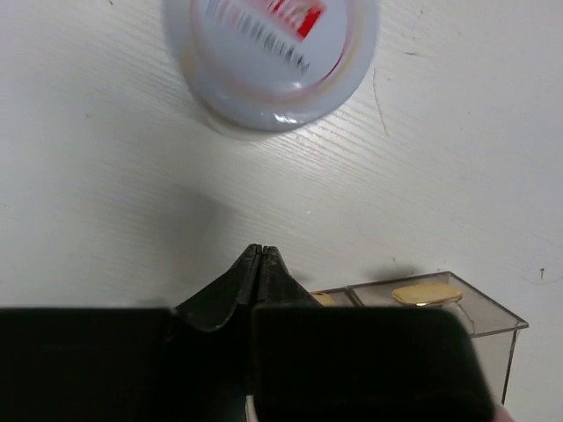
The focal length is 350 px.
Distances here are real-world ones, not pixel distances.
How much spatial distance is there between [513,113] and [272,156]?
0.16 m

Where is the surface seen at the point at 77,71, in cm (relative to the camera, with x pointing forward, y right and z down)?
(17.5, -10.1, -7.3)

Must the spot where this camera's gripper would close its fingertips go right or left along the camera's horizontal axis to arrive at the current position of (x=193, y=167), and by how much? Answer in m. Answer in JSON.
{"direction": "left", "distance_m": 0.041}

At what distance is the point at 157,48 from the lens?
0.583 feet

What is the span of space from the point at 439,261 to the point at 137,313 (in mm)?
248

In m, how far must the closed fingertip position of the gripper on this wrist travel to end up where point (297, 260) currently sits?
0.08

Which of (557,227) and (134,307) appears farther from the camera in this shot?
(557,227)

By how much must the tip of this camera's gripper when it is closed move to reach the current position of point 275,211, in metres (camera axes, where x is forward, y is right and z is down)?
(0.064, 0.006, -0.019)

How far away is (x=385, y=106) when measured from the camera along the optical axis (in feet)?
0.67

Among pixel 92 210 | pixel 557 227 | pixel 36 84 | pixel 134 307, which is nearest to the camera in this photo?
pixel 36 84

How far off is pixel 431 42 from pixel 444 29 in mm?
10

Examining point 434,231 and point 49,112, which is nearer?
point 49,112

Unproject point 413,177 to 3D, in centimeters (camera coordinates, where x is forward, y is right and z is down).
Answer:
(22.2, 8.9, -2.4)

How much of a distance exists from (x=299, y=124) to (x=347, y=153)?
3.6cm

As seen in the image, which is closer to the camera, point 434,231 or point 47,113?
point 47,113

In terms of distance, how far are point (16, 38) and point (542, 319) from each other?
397mm

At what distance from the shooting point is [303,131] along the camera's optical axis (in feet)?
0.66

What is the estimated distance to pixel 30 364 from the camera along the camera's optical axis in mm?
31

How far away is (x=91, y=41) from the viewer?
0.17 m

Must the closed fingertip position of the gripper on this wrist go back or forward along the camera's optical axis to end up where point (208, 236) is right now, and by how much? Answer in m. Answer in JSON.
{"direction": "forward", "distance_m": 0.062}

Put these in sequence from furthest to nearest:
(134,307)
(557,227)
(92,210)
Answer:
(557,227), (134,307), (92,210)

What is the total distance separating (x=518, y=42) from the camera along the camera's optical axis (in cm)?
20.7

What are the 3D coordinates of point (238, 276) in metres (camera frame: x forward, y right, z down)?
(0.105, -0.011, 0.019)

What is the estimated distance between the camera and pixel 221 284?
3.86 inches

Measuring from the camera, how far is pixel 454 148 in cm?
22.0

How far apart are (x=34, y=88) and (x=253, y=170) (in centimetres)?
12.0

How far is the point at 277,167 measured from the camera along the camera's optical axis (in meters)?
0.21
